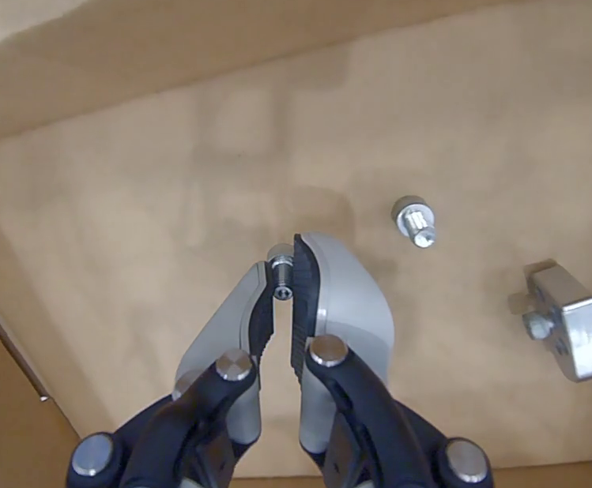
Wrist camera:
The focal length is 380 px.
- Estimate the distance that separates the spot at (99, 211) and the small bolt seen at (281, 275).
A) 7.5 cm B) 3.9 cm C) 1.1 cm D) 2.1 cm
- A) 7.5 cm
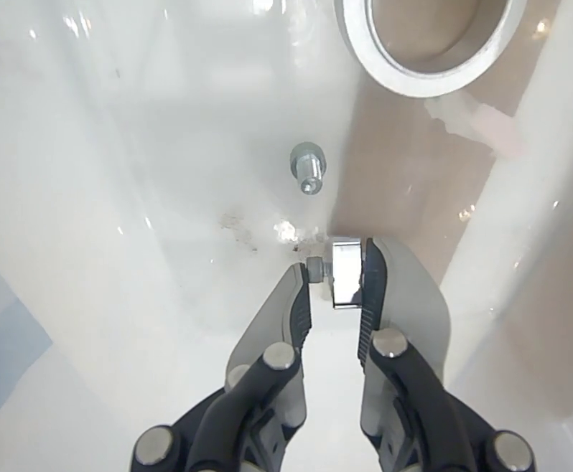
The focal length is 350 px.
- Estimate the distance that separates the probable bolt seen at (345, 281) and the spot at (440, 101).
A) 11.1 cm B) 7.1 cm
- B) 7.1 cm
